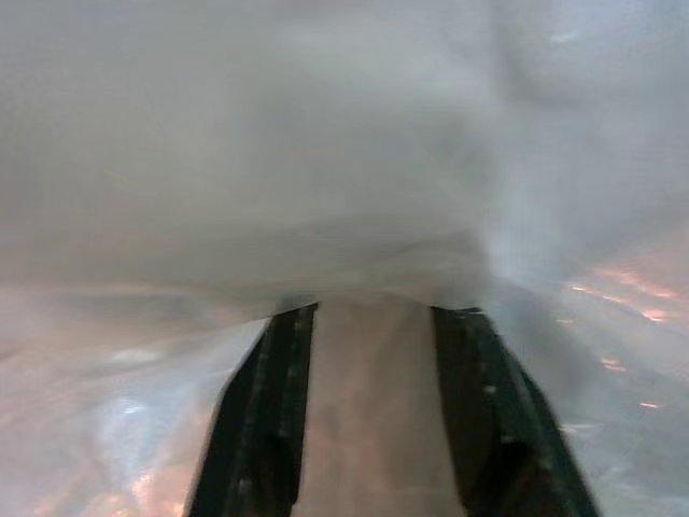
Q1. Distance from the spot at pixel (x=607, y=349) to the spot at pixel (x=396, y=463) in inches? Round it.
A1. Looks like 2 in.

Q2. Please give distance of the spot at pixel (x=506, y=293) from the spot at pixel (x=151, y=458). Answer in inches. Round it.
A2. They're about 4 in apart.

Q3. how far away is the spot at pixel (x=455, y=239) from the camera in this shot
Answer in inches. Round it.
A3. 3 in.

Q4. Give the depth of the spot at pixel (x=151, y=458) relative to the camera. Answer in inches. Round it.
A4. Its depth is about 5 in.

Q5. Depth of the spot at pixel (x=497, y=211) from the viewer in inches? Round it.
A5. 3 in or so.

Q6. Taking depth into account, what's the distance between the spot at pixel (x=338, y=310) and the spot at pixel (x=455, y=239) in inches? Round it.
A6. Around 1 in, point to point.

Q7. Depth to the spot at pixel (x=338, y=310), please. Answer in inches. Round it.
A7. Its depth is about 4 in.

